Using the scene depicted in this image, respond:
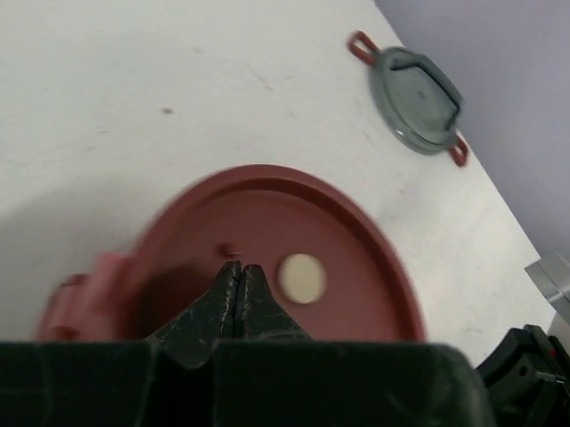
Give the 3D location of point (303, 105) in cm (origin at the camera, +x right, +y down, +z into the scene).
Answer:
(1.7, -10.5, 41.8)

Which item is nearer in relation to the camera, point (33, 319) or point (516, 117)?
point (33, 319)

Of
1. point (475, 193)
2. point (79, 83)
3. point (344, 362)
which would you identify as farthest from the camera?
point (475, 193)

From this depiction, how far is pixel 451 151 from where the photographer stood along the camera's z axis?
55.5 centimetres

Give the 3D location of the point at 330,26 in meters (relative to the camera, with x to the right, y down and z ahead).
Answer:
(0.051, -0.215, 0.493)

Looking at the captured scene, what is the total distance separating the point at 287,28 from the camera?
44.4 centimetres

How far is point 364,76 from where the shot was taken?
0.500 m

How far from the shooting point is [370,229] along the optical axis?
0.199 m

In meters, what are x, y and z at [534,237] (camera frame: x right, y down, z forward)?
(0.379, 0.037, 0.660)

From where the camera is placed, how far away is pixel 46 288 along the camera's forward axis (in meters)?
0.231

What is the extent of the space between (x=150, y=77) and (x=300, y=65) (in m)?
0.171

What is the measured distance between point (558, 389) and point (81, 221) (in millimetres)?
311

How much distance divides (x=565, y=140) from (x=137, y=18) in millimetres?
549

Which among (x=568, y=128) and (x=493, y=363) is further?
(x=568, y=128)

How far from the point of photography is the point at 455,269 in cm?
47.9

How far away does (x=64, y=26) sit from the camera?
29.3cm

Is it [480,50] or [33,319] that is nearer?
[33,319]

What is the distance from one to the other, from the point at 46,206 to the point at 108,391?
252 mm

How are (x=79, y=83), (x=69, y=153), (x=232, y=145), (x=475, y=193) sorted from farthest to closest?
(x=475, y=193), (x=232, y=145), (x=79, y=83), (x=69, y=153)

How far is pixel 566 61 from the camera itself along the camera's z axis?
0.537 m

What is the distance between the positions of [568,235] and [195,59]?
585 mm

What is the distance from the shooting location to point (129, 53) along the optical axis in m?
0.317

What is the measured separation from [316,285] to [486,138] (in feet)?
1.800
